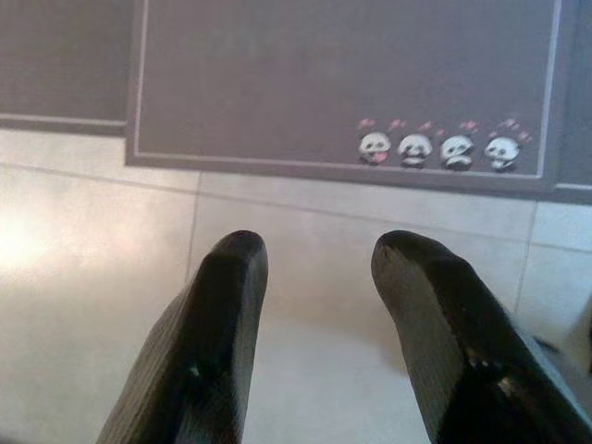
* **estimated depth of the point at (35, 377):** 82.3 cm
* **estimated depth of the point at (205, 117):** 68.9 cm
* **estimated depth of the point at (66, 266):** 78.2 cm
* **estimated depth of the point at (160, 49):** 69.8 cm
